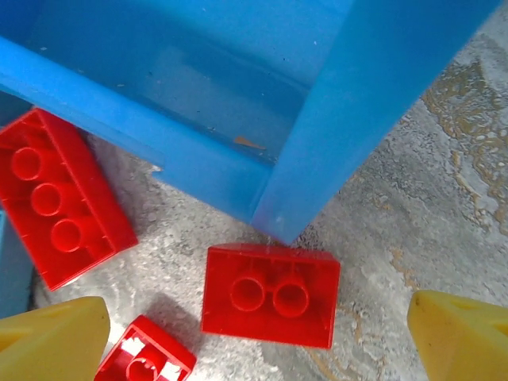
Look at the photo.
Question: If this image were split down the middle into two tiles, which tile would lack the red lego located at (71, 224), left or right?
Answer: right

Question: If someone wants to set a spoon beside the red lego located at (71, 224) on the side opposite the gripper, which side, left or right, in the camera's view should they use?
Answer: left

